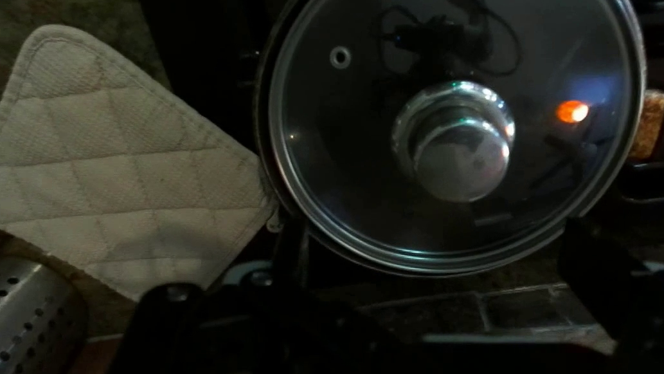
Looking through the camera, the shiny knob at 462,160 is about 20cm away.
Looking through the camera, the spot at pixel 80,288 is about 45cm away.
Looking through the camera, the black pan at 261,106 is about 24cm away.
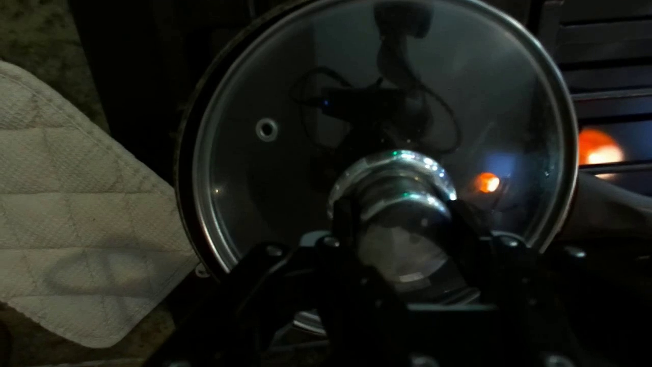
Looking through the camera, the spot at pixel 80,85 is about 26cm away.
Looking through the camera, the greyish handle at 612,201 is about 20cm away.
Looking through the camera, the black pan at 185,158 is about 18cm away.
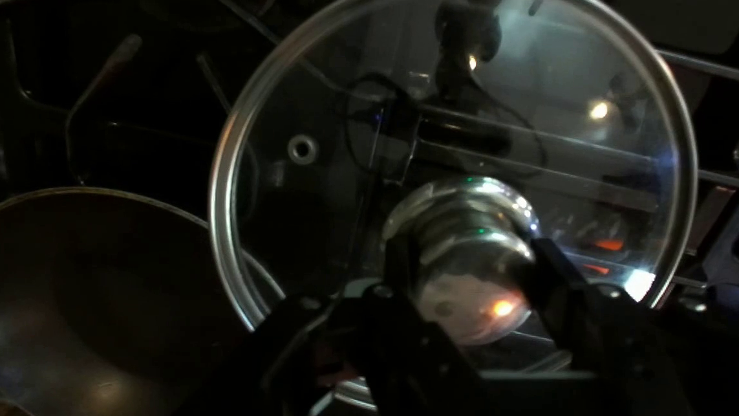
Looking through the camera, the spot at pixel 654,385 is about 8cm away.
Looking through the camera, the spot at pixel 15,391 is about 29cm away.
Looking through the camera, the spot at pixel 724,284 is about 31cm away.
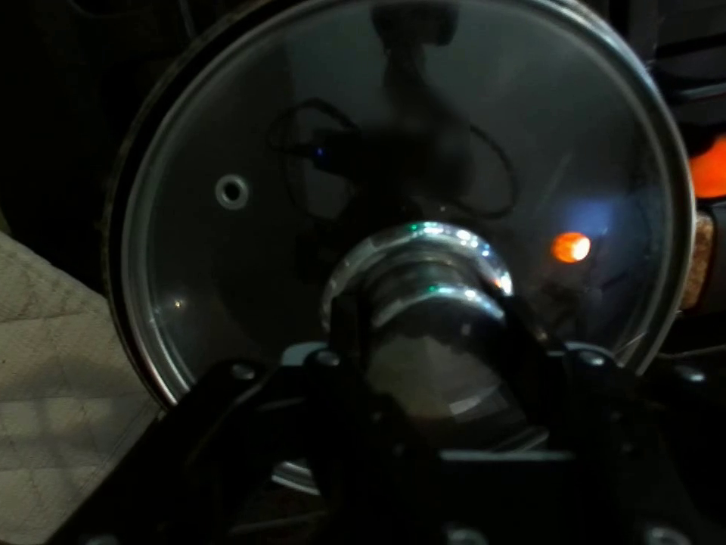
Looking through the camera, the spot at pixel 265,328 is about 20cm away.
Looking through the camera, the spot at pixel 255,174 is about 17cm away.
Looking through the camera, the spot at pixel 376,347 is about 15cm away.
